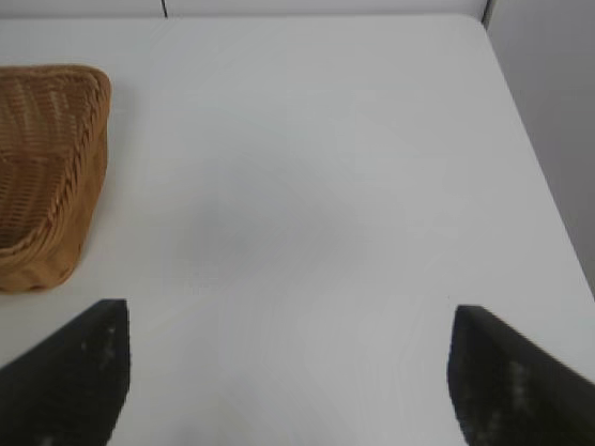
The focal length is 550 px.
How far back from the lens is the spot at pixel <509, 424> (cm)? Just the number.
9.7
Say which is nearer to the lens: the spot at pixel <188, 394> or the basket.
spot at pixel <188, 394>
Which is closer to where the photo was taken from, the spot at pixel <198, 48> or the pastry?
not in this picture
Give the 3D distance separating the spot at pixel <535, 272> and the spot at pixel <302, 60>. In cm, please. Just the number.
35.4
